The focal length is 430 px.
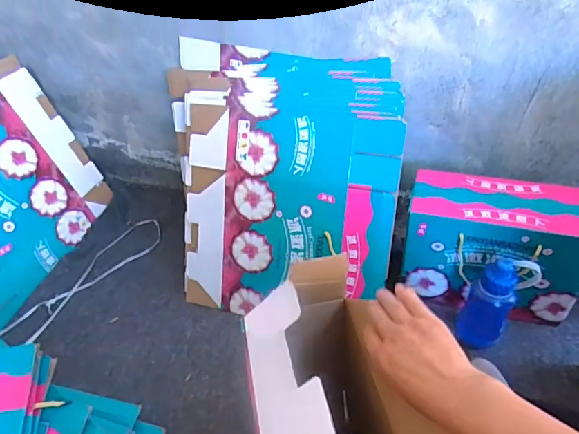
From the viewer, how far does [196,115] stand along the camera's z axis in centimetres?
94.8

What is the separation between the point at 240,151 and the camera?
3.002 feet

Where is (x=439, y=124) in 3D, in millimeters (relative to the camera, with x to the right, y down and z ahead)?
(323, -200, 933)

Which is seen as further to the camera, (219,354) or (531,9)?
(219,354)

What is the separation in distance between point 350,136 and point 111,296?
28.59 inches

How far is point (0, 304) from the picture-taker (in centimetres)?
99.3

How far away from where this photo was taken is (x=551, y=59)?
797 millimetres

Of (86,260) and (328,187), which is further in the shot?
(86,260)

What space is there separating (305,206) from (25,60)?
809 mm

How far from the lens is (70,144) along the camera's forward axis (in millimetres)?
1161

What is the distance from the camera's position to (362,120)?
0.824 metres

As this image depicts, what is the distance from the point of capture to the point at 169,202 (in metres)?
1.329

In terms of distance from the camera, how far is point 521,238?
799mm

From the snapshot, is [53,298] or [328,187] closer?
[328,187]

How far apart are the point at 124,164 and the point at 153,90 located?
12.39 inches

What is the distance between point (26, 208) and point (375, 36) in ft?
2.950

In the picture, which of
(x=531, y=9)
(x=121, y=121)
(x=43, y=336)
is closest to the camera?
(x=531, y=9)

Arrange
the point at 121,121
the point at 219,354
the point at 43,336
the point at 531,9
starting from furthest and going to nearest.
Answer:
the point at 121,121 > the point at 43,336 > the point at 219,354 > the point at 531,9

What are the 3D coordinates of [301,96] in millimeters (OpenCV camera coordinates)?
(25, -245, 879)

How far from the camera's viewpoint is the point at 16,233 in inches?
40.85

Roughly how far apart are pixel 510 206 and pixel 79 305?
101.7 cm

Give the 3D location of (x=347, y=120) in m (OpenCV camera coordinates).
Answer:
(0.111, -0.186, 0.833)

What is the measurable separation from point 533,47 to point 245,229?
2.163 feet
